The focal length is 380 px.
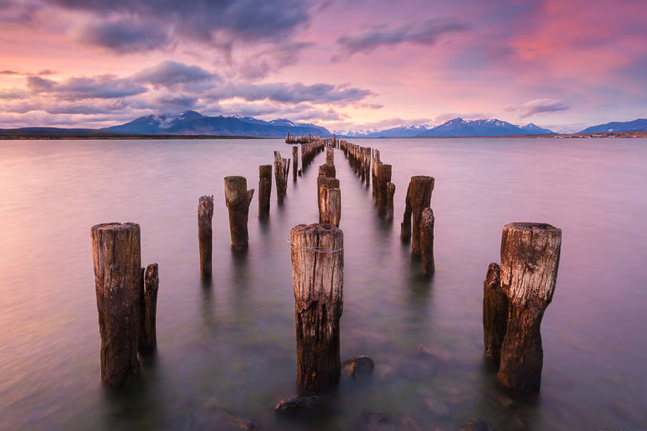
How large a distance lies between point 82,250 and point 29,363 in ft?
16.2

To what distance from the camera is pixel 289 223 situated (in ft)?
36.7

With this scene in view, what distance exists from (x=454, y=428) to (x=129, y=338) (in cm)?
308

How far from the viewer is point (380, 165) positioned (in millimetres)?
11163

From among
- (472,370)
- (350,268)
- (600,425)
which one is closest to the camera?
(600,425)

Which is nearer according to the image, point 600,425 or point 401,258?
point 600,425

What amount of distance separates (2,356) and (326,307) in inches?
153

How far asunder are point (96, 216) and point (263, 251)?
7.45 metres

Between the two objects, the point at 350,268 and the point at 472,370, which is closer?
the point at 472,370

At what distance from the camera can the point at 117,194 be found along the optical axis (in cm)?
1672

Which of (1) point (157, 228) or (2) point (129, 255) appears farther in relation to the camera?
(1) point (157, 228)

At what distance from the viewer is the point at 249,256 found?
7890 millimetres

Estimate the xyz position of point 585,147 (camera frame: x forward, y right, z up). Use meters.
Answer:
(79.64, 54.74, 14.08)

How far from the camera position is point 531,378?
11.6ft

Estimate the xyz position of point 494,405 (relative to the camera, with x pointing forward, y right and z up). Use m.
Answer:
(3.45, 1.55, -1.72)

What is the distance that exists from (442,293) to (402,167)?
29127 mm

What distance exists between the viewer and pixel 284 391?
12.1 ft

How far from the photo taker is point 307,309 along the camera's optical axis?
3388 mm

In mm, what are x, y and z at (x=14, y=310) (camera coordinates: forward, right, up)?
(5592, -4506, -1387)

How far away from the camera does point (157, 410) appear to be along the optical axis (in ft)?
11.4

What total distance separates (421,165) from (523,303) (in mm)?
33467

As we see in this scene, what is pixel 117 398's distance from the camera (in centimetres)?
361

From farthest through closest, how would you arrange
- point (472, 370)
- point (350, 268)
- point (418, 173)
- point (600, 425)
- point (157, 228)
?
point (418, 173) → point (157, 228) → point (350, 268) → point (472, 370) → point (600, 425)
